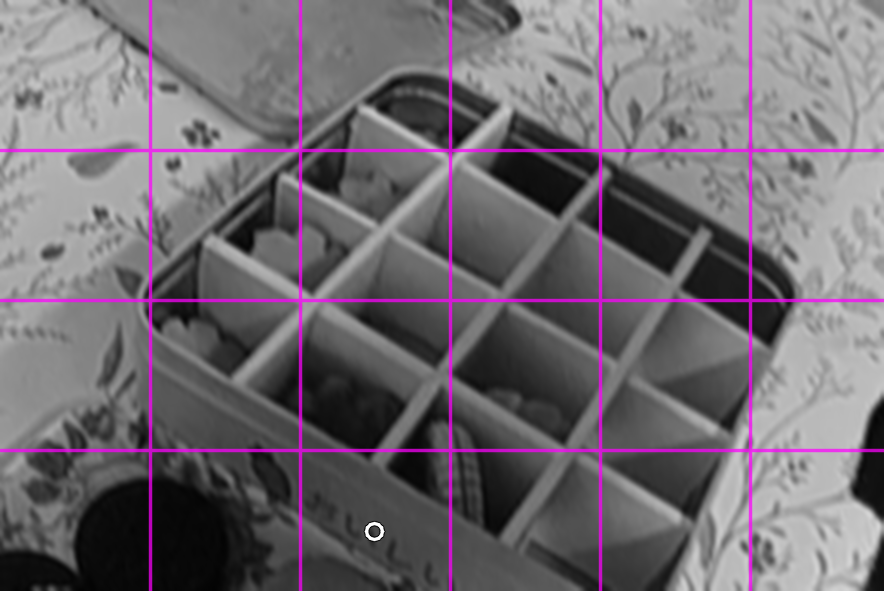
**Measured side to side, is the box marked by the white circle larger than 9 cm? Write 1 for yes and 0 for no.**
1

